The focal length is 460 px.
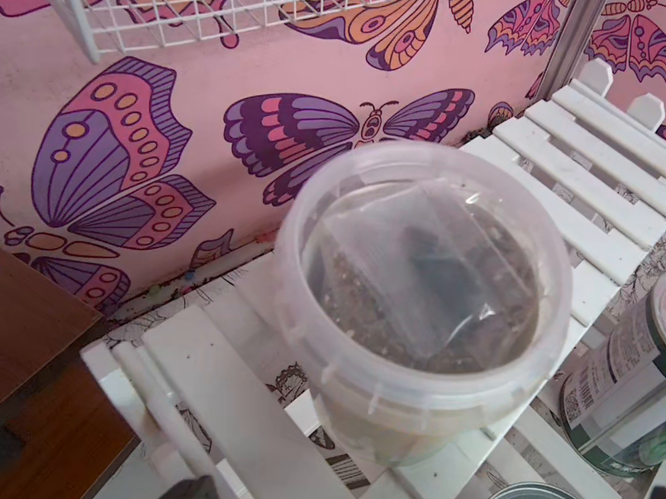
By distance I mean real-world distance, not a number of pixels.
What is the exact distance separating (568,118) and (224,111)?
0.291m

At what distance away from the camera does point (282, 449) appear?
13.9 centimetres

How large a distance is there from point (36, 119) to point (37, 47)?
47 millimetres

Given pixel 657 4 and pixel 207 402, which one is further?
pixel 657 4

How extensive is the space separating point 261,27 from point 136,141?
0.427ft

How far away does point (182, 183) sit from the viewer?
0.450 metres

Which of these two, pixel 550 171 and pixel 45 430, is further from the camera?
pixel 45 430

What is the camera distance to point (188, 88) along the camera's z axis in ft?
1.299

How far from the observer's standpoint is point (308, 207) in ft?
0.340

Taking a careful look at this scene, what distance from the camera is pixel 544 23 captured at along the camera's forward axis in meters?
0.620

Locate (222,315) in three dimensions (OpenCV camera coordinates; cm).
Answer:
(-3.5, 2.1, 16.6)

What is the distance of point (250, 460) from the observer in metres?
0.137

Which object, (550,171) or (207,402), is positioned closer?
(207,402)

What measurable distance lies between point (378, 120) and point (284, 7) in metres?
0.181

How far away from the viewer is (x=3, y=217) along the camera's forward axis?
38.7cm

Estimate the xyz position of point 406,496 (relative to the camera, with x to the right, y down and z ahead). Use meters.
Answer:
(0.022, 0.068, 0.132)

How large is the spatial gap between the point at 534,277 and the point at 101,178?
0.383 m

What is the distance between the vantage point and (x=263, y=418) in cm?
14.4

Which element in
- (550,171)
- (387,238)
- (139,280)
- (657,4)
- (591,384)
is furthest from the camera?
(657,4)

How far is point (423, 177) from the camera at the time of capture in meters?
0.114

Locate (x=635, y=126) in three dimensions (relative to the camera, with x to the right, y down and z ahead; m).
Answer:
(0.181, -0.070, 0.242)

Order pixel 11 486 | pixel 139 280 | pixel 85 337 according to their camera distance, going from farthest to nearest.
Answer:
1. pixel 139 280
2. pixel 11 486
3. pixel 85 337

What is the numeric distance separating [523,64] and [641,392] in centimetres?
56.5
